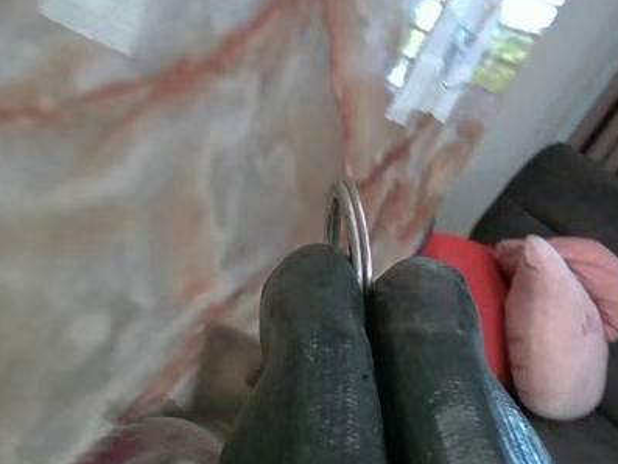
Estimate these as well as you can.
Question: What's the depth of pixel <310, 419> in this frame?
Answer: Roughly 5.8 centimeters.

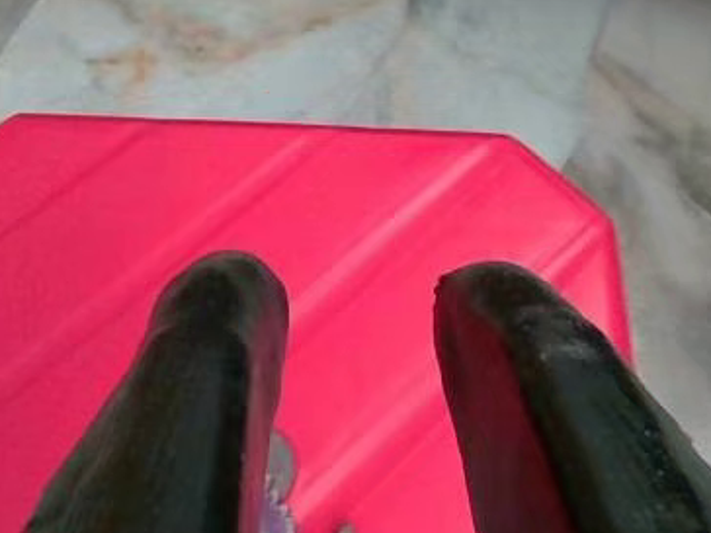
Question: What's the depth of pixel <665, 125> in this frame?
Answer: Roughly 87.4 centimeters.

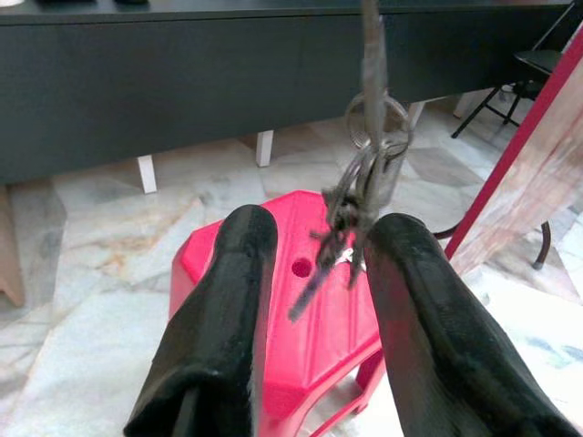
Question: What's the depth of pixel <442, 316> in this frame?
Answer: Roughly 6.4 centimeters.

